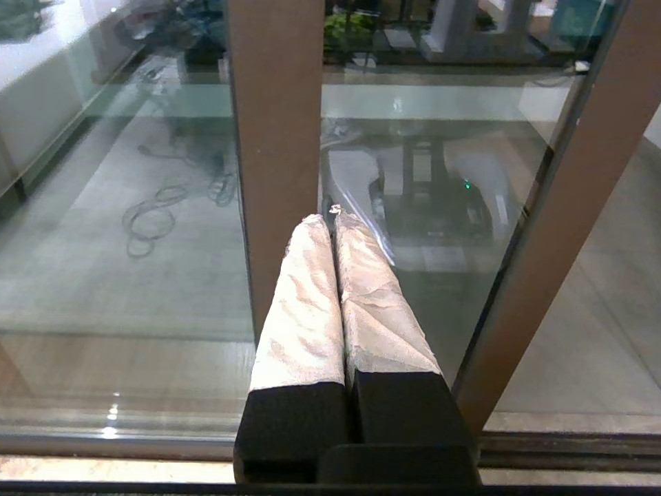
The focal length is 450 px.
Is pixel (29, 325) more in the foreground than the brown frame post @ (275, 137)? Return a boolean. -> False
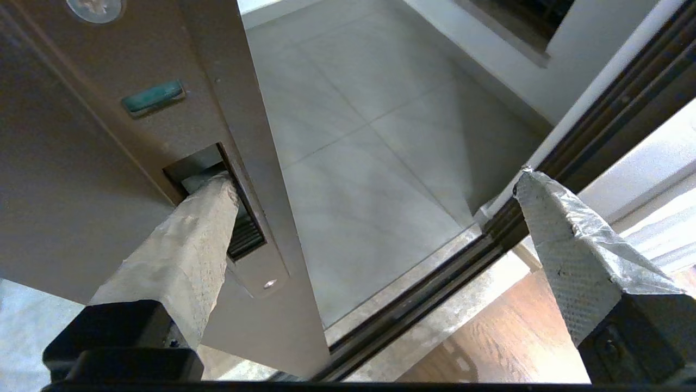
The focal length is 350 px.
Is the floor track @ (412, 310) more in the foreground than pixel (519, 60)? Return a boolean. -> True
